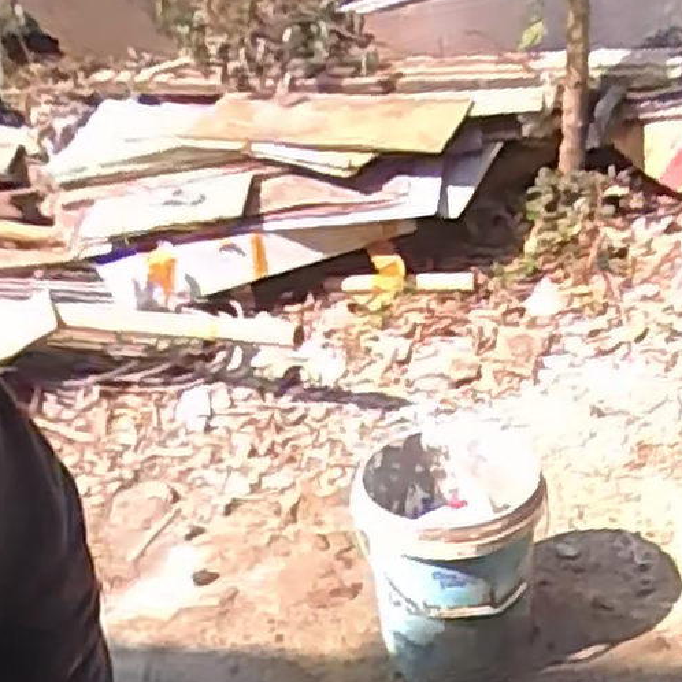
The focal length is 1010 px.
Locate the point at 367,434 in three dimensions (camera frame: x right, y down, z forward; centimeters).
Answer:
(6.3, 21.9, 236.6)

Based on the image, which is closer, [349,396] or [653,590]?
[653,590]

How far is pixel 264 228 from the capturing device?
294.5 centimetres

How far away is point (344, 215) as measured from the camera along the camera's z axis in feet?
9.327

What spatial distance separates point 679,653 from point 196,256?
165.4cm

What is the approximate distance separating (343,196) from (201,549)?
3.757ft

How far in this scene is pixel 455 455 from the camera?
1.770 metres

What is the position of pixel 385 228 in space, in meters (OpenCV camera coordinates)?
(0.128, -0.323, 2.894)

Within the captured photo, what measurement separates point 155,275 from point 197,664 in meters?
1.267

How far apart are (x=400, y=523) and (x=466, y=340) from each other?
1.060 metres

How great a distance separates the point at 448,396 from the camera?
8.107 ft

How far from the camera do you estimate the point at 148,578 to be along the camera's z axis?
2077mm

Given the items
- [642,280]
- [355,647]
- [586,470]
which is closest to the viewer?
[355,647]

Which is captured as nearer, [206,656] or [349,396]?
[206,656]

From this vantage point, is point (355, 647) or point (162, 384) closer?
point (355, 647)

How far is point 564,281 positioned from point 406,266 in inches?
17.54

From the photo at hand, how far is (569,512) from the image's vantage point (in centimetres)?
206.1

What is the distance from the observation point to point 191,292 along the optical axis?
2786 millimetres

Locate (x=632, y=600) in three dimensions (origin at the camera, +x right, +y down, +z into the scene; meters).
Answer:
(0.531, 0.474, 1.819)

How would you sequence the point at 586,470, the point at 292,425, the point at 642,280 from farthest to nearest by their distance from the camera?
the point at 642,280, the point at 292,425, the point at 586,470

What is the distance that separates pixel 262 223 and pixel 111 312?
555mm

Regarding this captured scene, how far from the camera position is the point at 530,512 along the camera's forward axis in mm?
1541

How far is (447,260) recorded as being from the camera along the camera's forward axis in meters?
2.926
